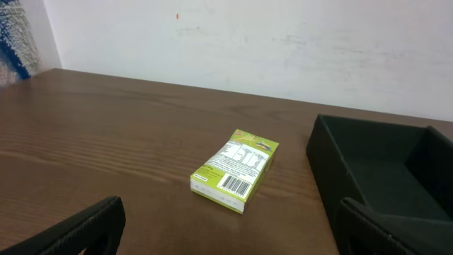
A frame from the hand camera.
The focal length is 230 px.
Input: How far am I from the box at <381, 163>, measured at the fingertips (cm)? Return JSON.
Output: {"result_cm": 41.4}
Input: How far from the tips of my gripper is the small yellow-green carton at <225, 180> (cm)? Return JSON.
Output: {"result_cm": 19.8}
